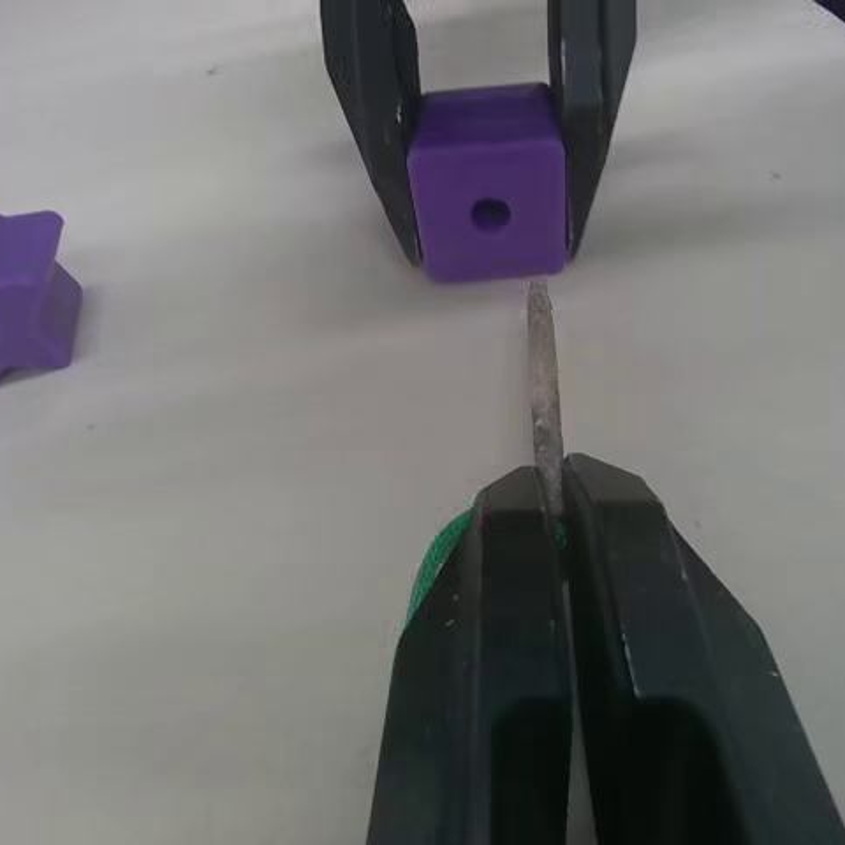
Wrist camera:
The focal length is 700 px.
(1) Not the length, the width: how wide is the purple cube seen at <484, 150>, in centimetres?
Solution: Maybe 2.8 cm.
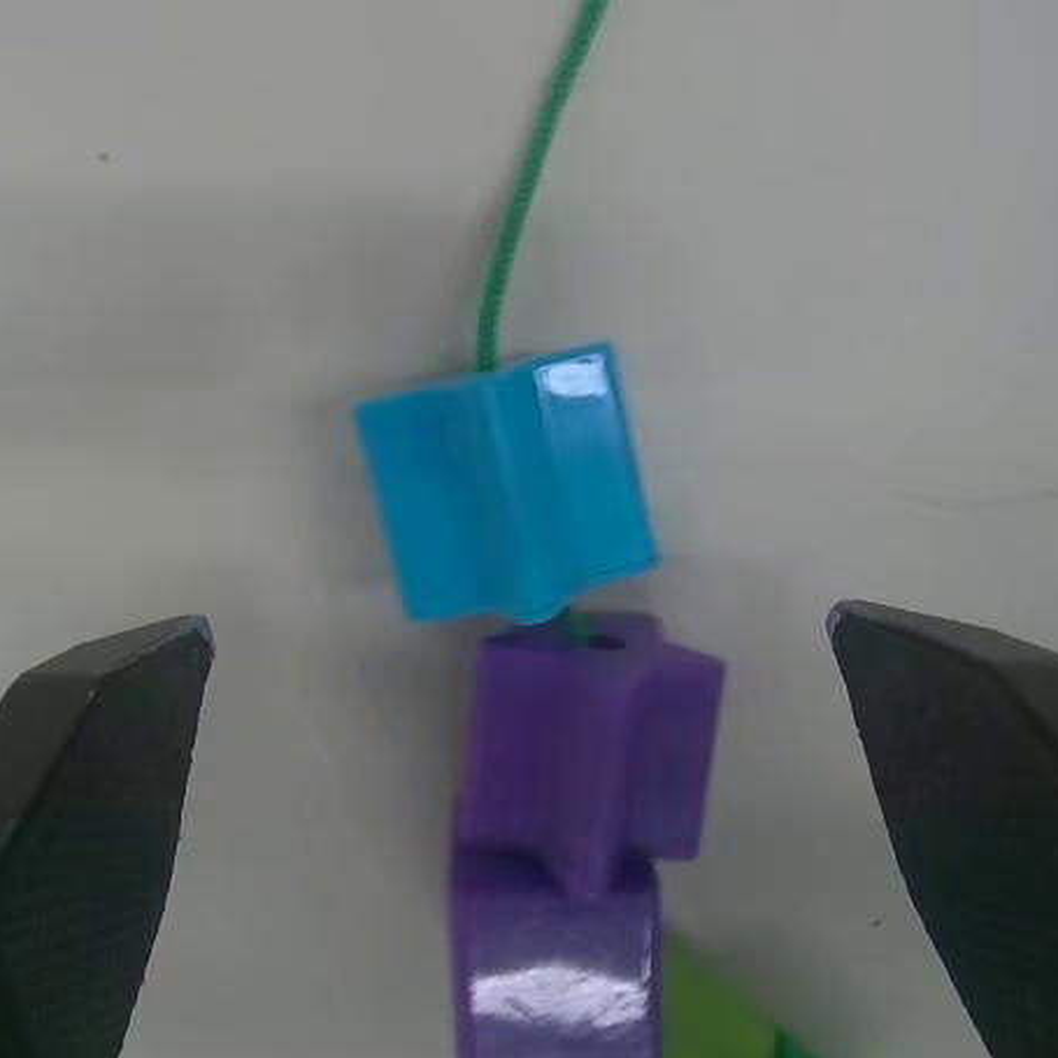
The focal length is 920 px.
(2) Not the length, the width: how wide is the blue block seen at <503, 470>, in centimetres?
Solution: Maybe 3.2 cm.
